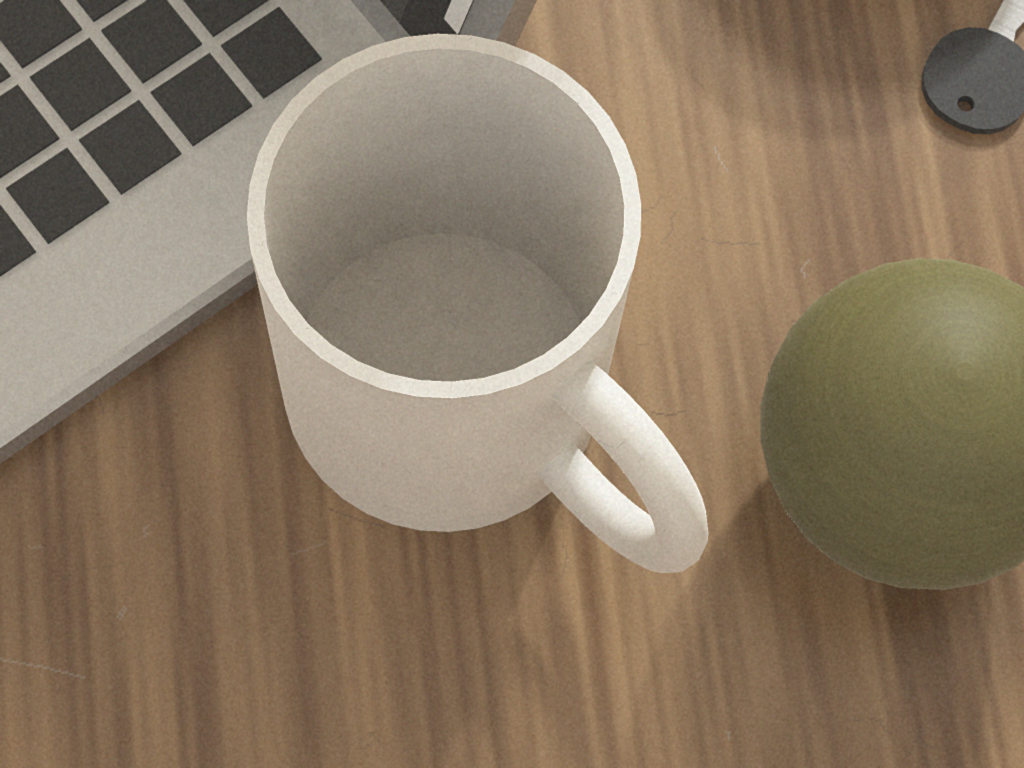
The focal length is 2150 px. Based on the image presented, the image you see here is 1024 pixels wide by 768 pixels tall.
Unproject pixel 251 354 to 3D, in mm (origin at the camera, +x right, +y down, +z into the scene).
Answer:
(-57, -6, 468)

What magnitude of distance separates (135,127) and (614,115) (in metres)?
0.108

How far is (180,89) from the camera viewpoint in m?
0.473

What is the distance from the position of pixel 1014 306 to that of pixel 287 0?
0.582 feet

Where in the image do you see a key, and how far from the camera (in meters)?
[979, 74], 0.492 meters

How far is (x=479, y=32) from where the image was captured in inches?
17.78

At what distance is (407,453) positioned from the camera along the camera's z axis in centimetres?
40.4

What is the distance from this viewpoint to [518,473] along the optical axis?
16.82 inches

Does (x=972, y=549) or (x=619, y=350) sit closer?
(x=972, y=549)

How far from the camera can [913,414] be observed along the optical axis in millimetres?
401

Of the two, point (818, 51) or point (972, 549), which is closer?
point (972, 549)

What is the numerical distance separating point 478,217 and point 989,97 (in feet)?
0.403

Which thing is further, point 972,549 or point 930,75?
point 930,75

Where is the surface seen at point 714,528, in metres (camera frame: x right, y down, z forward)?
(0.043, 0.031, 0.459)

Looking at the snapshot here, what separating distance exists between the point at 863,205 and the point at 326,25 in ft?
0.417

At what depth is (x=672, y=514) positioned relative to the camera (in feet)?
1.269

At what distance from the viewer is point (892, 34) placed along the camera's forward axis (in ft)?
1.634

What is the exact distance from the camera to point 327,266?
1.509 feet
